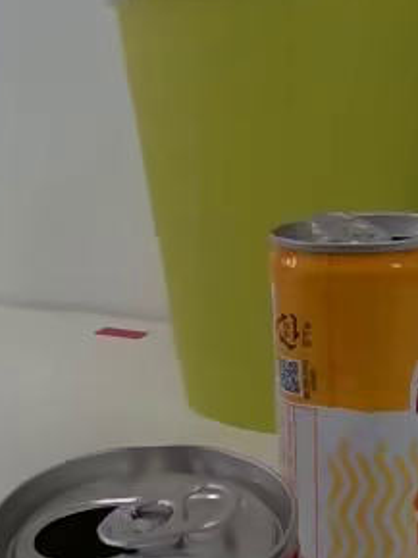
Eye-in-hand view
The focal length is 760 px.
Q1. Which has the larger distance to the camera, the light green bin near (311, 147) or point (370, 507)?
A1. the light green bin near (311, 147)

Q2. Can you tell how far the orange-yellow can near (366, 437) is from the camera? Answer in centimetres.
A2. 20.4 centimetres

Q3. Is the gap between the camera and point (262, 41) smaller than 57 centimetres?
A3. yes

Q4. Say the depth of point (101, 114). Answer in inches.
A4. 24.1 inches

